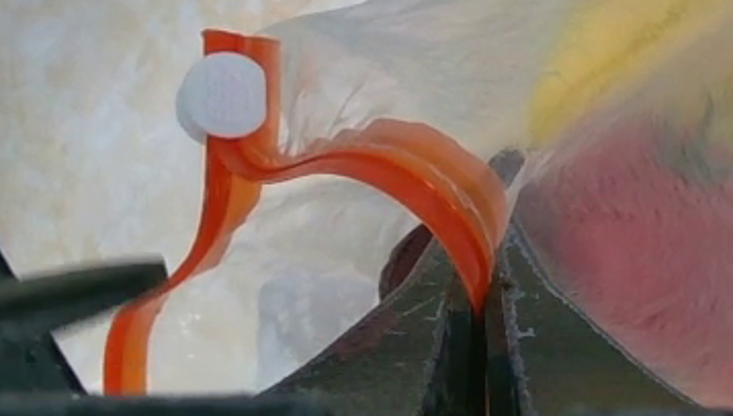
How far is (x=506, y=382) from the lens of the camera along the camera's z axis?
0.274 ft

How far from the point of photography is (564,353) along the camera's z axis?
88mm

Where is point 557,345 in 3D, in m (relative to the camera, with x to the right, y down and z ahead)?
(0.019, 0.014, 0.090)

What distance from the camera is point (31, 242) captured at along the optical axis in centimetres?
54.2

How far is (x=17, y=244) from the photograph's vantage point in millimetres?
547

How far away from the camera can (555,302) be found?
0.102 metres

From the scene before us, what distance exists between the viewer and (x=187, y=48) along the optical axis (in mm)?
498

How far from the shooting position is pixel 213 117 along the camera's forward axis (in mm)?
158

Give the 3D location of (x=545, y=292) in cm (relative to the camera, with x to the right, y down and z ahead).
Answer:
(2.2, 1.0, 10.6)

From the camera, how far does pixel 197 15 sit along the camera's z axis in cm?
49.7

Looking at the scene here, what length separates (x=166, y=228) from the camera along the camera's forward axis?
1.637ft
